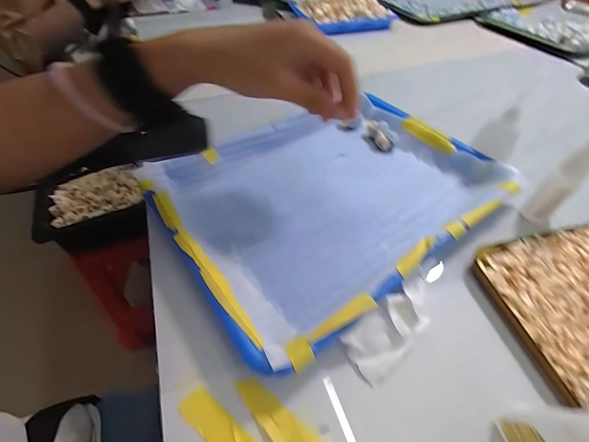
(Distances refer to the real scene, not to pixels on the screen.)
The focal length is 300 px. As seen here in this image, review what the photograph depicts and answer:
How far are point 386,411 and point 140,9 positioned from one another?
0.93 metres

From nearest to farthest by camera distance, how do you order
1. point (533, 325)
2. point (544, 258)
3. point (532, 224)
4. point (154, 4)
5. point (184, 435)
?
1. point (184, 435)
2. point (533, 325)
3. point (544, 258)
4. point (532, 224)
5. point (154, 4)

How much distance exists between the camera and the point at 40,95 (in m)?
0.23

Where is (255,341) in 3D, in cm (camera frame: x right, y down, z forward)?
(-2.6, 8.1, 20.0)

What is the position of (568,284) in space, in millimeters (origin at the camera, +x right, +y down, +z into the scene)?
(227, 53, 246)

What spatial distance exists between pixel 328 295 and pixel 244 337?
0.08 m

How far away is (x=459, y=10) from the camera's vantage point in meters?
0.72

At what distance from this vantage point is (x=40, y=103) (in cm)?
23.5

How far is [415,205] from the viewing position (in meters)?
0.32

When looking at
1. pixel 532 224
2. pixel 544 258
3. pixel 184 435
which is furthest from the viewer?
pixel 532 224

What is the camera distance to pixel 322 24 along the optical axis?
64.2cm

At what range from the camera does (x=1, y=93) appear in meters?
0.23

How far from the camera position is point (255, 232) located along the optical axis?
0.946ft

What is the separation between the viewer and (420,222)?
30.7 cm

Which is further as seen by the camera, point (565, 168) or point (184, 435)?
point (565, 168)

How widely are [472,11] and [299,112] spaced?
665 mm

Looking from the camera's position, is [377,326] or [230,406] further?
[377,326]

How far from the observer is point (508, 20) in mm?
679

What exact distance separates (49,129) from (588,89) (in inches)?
30.59

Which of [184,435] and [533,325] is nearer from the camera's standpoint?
[184,435]

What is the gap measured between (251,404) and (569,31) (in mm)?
881

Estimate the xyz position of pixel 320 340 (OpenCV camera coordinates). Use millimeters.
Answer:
(18, 80, 199)

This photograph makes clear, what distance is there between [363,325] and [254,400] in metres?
0.09
